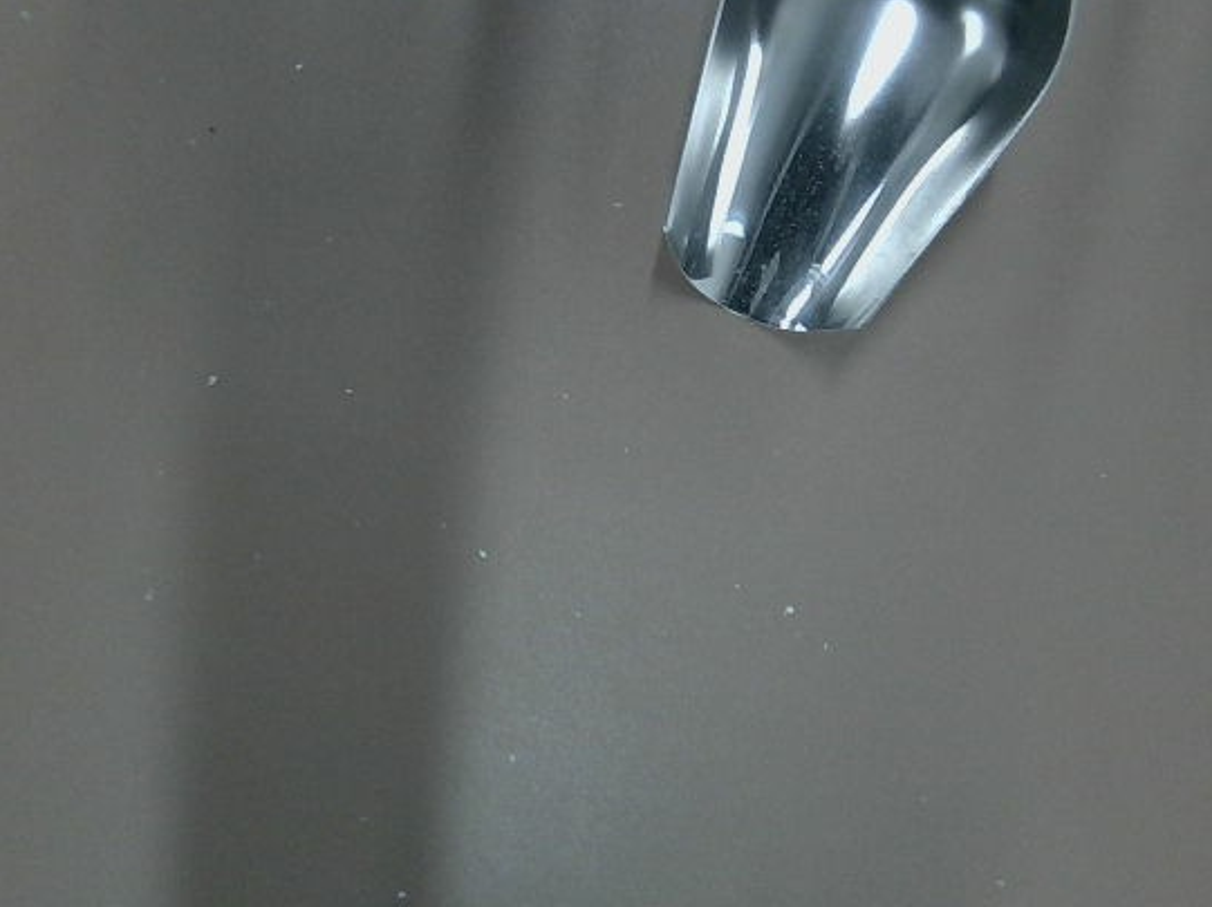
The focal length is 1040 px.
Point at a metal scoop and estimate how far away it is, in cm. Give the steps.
Pixel: (894, 21)
Edge pixels: (717, 23), (1021, 124)
Apparent span = √((1021 - 717)² + (124 - 23)²) = 320 px
Actual span ≈ 9.4 cm
Depth = focal length × actual span / apparent span = 1040 × 9.4 / 320 = 30.6 cm
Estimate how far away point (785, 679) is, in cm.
34.5
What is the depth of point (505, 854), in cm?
34.6
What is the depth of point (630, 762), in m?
0.346
